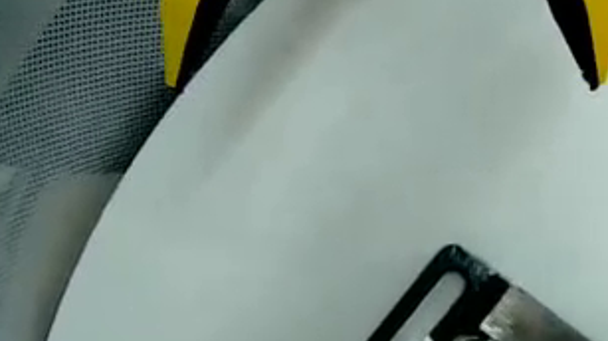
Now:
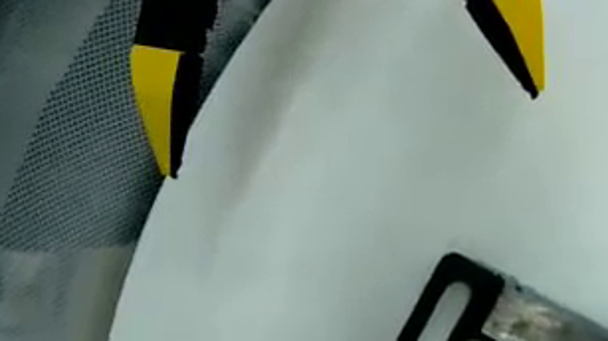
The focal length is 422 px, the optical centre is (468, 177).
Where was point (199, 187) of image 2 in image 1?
[198, 126]
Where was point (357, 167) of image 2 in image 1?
[371, 137]
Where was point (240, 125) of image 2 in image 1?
[254, 71]
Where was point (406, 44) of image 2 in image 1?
[443, 25]
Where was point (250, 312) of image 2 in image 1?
[230, 266]
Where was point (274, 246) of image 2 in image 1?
[268, 202]
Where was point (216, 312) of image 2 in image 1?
[194, 259]
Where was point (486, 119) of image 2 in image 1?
[509, 116]
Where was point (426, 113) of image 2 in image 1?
[451, 98]
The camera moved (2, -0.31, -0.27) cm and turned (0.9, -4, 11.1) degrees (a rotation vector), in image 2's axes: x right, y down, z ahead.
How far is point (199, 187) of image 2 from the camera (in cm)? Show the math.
Same point in image 1: (198, 126)
Lens distortion: too large to triangulate
Estimated depth: about 21.1 cm
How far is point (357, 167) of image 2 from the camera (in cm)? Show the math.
Same point in image 1: (371, 137)
Lens distortion: small
Corrected for the turn = (371, 137) rotated by (-0.9, 4, -11.1) degrees = (396, 160)
Parallax in x = 396 - 357 = 39 px
Pixels from centre = 396 - 468 = -72 px
Depth = (focal length * move right - pixels from centre * move ahead) / parallax = (422 * 2 - (-72) * (-0.27)) / 39 = (844 - 19.44) / 39 = 824.56 / 39 = 21.1 cm
